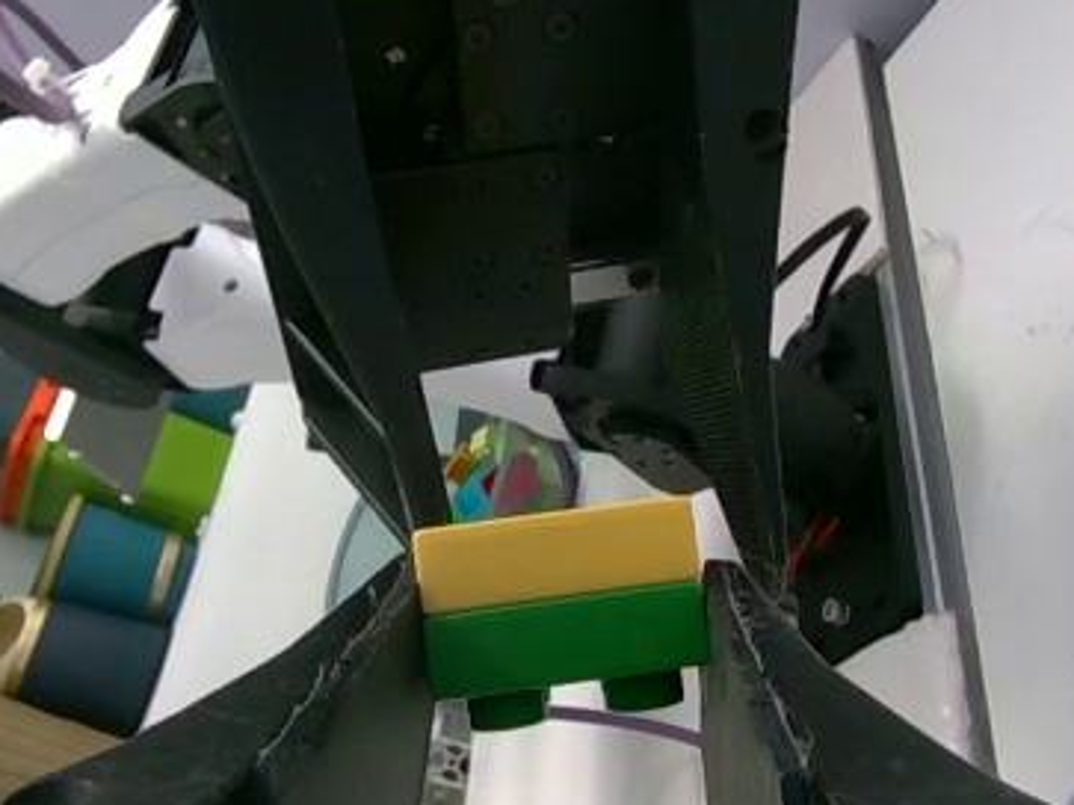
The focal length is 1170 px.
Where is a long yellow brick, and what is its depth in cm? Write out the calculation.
Position in the image: (605, 546)
Edge pixels: (419, 572), (692, 538)
Size in the image = √((692 − 419)² + (572 − 538)²) = 275 px
Physical size ≈ 3.1 cm
Distance = focal length × physical size / size in the image = 1170 × 3.1 / 275 = 13.2 cm
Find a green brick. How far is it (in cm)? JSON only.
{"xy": [605, 634], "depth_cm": 13.3}
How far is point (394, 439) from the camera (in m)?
0.197
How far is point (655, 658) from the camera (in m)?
0.133
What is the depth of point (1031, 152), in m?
0.510
